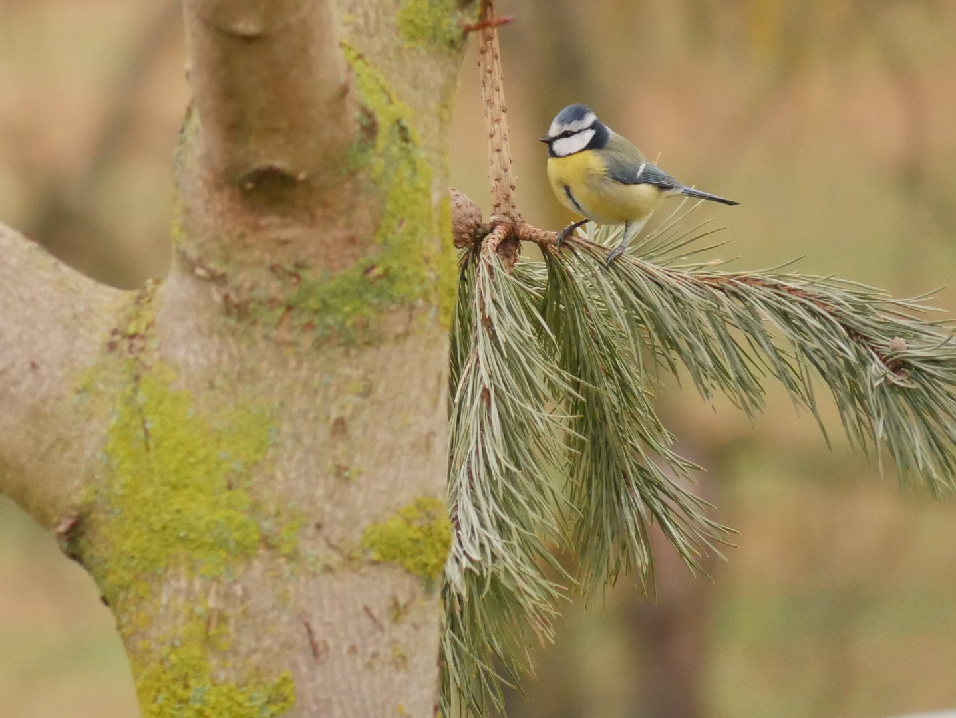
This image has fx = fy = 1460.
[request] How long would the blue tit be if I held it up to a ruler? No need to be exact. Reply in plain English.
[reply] Maybe 108 millimeters.
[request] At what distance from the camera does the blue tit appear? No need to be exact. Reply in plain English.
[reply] I'd estimate 790 millimeters.
